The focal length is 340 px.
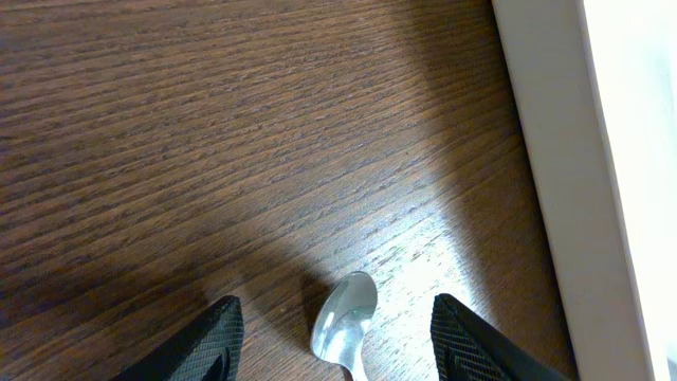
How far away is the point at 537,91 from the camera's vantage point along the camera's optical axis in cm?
16.3

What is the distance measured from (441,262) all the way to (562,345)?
127 mm

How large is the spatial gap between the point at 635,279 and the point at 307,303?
14.1cm

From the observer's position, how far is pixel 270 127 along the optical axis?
11.1 cm

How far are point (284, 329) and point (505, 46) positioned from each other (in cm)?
16.9

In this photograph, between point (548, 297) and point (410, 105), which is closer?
point (410, 105)

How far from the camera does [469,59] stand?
0.542 ft

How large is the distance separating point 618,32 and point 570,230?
0.521ft

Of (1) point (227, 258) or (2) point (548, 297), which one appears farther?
(2) point (548, 297)

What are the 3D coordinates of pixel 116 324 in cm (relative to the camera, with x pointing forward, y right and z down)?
(8.8, -5.7, 3.4)

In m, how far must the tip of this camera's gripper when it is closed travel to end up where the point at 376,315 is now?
0.043

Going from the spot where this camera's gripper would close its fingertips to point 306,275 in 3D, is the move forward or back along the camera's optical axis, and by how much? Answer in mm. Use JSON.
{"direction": "forward", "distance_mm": 22}

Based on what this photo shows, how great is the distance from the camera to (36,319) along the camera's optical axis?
79 millimetres

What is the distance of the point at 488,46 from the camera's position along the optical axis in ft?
0.569

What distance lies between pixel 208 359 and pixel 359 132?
0.088 meters

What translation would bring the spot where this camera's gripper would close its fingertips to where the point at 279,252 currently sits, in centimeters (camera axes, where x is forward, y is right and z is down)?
(1.7, -1.8, -1.4)

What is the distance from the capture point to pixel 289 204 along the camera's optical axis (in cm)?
11.4

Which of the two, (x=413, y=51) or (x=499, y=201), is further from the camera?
(x=499, y=201)

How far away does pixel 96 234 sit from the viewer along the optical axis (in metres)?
0.086

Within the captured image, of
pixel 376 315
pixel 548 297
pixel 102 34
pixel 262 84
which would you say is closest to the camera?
pixel 102 34

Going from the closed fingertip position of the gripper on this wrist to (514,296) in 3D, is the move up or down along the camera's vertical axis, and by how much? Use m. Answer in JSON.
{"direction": "down", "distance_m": 0.023}

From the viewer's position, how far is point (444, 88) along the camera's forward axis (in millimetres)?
156

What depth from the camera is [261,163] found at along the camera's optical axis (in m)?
0.109

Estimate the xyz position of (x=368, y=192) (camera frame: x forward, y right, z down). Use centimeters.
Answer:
(13.2, 1.1, 0.0)

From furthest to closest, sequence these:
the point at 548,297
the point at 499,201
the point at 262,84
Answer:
the point at 548,297 → the point at 499,201 → the point at 262,84

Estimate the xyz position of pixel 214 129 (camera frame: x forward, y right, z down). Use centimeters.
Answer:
(10.1, -3.7, -1.8)

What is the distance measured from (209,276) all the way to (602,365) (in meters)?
0.220
